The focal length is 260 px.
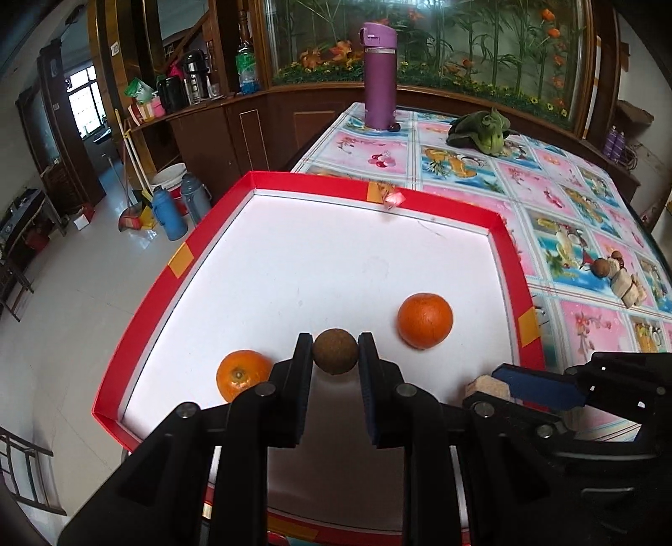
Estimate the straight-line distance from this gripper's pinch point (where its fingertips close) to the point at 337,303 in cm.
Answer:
4.2

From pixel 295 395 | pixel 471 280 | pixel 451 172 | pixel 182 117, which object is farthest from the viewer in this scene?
pixel 182 117

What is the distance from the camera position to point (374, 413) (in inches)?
2.74

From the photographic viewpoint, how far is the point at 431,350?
0.146 metres

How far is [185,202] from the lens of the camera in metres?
1.276

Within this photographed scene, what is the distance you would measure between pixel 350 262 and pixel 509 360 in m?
0.138

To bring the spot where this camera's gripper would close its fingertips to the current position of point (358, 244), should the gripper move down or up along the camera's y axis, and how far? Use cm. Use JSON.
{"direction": "up", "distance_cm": 6.1}

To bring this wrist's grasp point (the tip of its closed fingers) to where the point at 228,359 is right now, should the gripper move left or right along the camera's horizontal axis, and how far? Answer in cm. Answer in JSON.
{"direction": "left", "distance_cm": 5.3}

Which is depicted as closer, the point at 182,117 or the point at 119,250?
the point at 182,117

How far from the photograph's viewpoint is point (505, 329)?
0.506 feet

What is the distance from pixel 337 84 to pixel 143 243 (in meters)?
1.522

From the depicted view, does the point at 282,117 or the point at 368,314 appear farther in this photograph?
the point at 282,117

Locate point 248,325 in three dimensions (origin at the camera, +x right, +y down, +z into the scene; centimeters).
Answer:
(-5.4, 3.1, 15.7)

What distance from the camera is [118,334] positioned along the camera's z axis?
0.954m

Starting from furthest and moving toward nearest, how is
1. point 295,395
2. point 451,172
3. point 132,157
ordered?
point 132,157 → point 451,172 → point 295,395

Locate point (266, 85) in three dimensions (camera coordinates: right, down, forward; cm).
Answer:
(-34.4, -97.7, 102.5)

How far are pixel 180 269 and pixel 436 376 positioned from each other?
0.188 m

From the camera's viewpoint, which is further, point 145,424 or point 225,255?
point 225,255

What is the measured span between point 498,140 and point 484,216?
0.833 feet

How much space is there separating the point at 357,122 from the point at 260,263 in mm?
399

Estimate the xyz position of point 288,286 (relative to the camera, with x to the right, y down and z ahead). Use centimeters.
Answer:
(-3.1, 0.6, 17.7)

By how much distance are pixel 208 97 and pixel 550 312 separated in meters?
1.725

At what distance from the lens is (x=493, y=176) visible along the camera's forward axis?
30.6 centimetres

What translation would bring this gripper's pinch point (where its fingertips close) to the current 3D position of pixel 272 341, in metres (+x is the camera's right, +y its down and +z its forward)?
(-0.037, 0.004, 0.019)

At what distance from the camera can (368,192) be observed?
8.91 inches

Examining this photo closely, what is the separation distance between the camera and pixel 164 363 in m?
0.137

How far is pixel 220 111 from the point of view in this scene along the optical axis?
1.001m
